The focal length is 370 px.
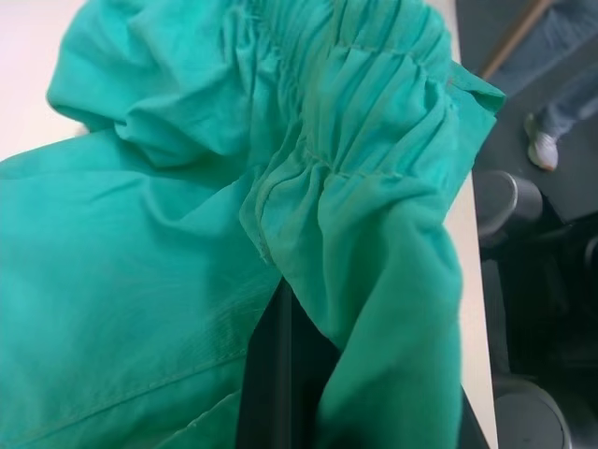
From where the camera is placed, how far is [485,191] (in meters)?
0.439

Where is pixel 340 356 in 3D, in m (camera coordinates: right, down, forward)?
(0.007, 0.024, 0.067)

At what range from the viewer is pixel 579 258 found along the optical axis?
329mm

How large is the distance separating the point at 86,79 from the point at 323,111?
0.109m

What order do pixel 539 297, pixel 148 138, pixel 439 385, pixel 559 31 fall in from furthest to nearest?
1. pixel 559 31
2. pixel 539 297
3. pixel 148 138
4. pixel 439 385

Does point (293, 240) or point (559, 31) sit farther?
point (559, 31)

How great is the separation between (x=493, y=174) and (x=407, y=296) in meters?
0.435

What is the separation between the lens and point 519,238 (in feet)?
1.339

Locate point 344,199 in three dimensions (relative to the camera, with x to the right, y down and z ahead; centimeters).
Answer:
(0.8, -0.5, 6.4)

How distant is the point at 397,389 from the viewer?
0.205 ft

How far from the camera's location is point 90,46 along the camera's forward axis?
0.436 ft

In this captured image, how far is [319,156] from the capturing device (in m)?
0.075

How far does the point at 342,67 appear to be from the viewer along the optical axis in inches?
2.95

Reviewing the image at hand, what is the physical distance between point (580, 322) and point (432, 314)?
0.341 metres

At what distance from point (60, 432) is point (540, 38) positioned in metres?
1.192

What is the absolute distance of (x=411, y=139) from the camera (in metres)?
0.066

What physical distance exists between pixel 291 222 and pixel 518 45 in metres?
1.146

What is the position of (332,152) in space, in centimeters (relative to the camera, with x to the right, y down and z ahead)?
(0.6, -1.5, 7.3)

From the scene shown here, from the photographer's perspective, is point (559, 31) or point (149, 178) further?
point (559, 31)

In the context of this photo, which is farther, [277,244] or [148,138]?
[148,138]

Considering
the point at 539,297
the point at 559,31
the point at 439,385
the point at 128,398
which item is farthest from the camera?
the point at 559,31

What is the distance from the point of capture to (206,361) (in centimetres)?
9.8

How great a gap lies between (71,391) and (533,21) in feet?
3.794
